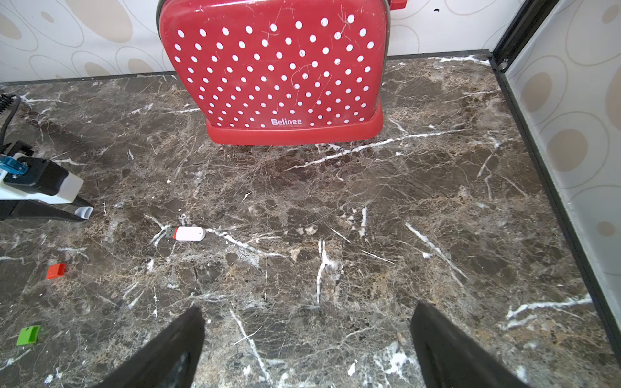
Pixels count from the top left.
To center on the white usb drive located at <188, 233>, the arm must translate left.
With respect to the fingers, the cover located at <84, 212> is located on the left.
The gripper's remaining advance to be level with the cover located at <84, 212> is 22.3 cm.
